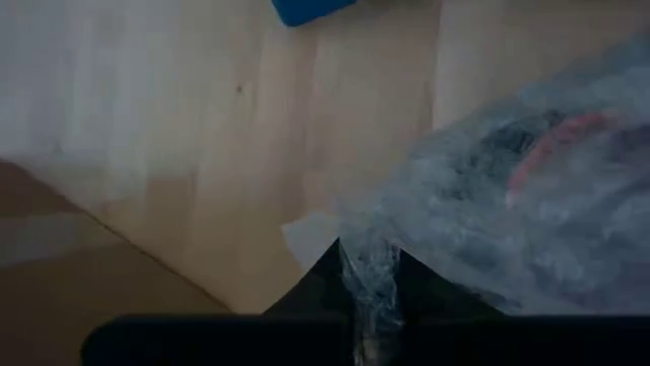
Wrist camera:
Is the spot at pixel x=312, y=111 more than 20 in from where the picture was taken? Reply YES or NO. NO.
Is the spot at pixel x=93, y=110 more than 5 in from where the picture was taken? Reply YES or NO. YES.
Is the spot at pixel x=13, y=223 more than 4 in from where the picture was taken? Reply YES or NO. YES.
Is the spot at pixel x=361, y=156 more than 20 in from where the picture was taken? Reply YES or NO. NO.
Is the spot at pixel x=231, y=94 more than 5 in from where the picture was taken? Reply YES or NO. YES.
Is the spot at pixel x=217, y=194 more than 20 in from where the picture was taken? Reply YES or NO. NO.
